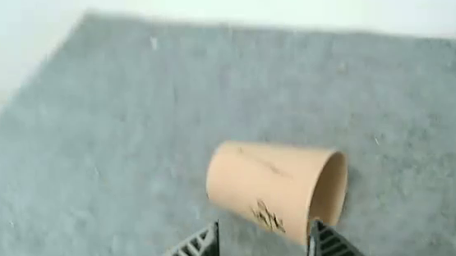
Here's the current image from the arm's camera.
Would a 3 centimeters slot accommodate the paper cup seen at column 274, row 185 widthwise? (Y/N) N
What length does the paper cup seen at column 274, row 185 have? approximately 10.2 centimeters
